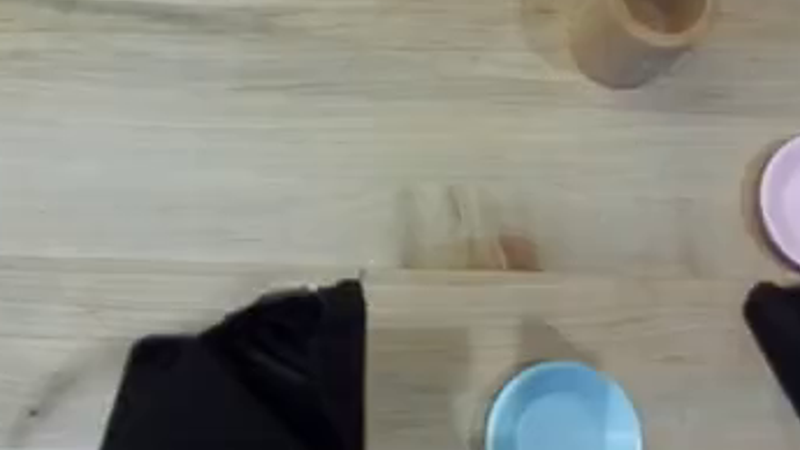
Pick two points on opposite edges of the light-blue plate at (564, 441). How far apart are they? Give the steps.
True size ≈ 7.9 cm
Opposite edges: (485, 443), (641, 443)
Apparent size = 641 − 485 = 156 px
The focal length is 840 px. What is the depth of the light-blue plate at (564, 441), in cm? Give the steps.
Distance from the camera = focal length × true size ÷ apparent size = 840 × 7.9 ÷ 156 = 42.5 cm
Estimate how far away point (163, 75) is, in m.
0.44
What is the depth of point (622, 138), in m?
0.46
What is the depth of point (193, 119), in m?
0.44
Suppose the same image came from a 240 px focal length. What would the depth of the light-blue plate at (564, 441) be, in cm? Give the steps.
Distance from the camera = focal length × true size ÷ apparent size = 240 × 7.9 ÷ 156 = 12.2 cm
